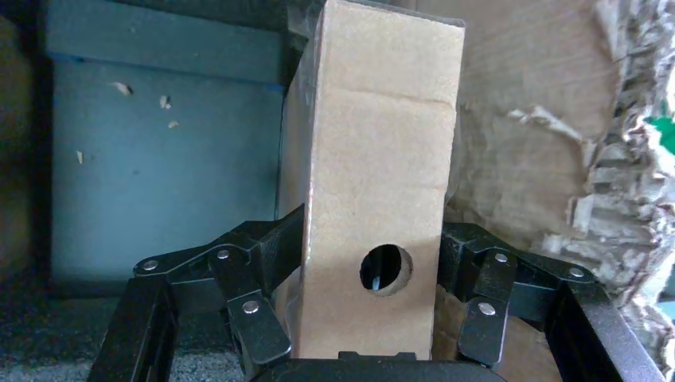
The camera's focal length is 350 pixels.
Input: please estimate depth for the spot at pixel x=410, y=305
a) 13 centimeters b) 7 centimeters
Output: a
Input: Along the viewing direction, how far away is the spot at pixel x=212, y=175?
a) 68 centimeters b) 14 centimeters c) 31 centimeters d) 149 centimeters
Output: c
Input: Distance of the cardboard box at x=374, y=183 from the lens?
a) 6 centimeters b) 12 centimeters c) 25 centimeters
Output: b
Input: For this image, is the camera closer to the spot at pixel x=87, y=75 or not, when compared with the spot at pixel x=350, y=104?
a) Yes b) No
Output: b
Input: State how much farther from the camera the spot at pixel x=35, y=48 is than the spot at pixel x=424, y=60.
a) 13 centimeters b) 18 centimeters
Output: a
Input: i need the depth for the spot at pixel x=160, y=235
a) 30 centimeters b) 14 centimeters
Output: a
